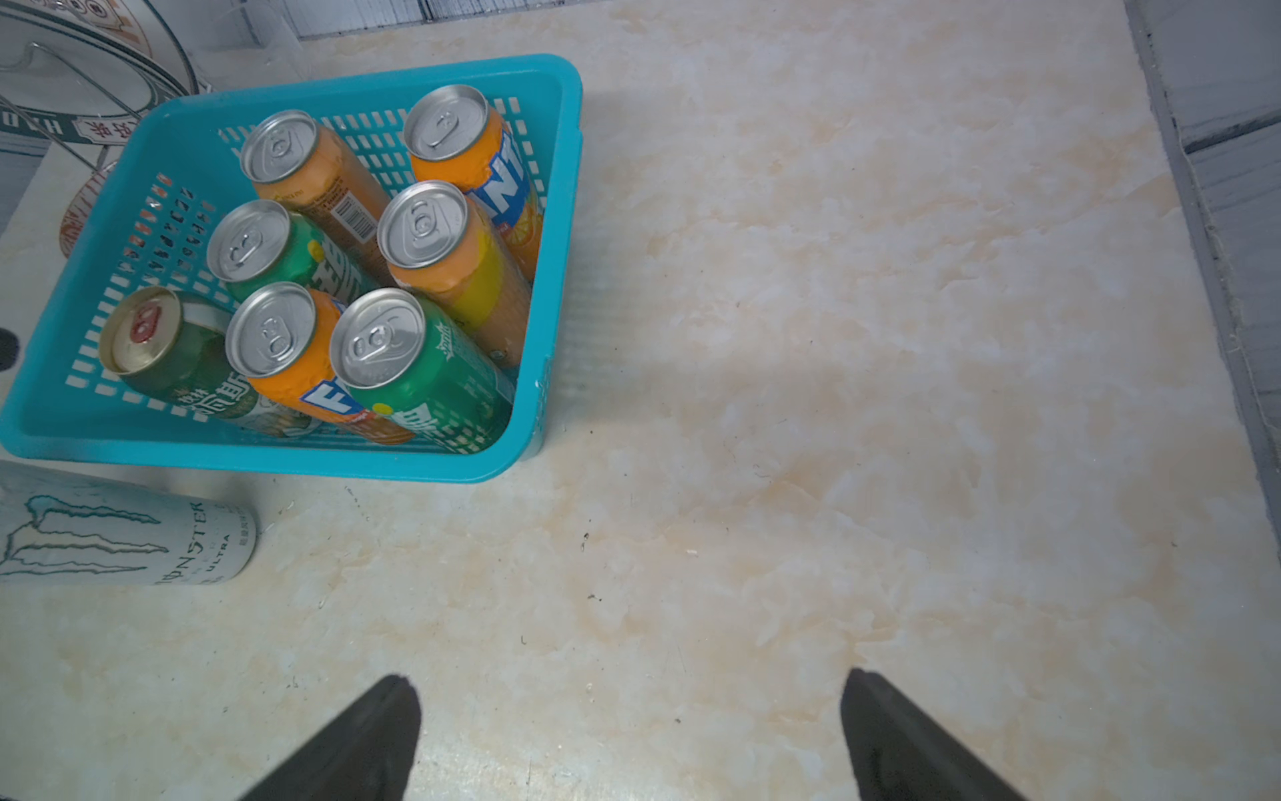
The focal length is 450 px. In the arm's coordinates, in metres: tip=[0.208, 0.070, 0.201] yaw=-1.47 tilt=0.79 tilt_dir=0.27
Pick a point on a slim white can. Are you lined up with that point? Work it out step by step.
Slim white can: pixel (124, 531)
Going straight down, the gripper lands at: (686, 612)
Gap right in the picture ≈ -0.322 m
Gap up in the picture ≈ 0.041 m
Picture right, in the arm's axes = (cos(yaw), sin(yaw)) = (cos(-1.47), sin(-1.47)) = (0.101, -0.995)
Picture up, in the arm's axes = (-sin(yaw), cos(yaw)) = (0.995, 0.101)
Move = gap right × picture right + gap up × picture up = -0.322 × (0.101, -0.995) + 0.041 × (0.995, 0.101) = (0.008, 0.325) m
Goal = tip + move = (0.208, 0.070) + (0.008, 0.325) = (0.216, 0.395) m
Length of the move = √(0.008² + 0.325²) = 0.325 m
Lined up (within 0.02 m)? 0.325 ≥ 0.02, so no
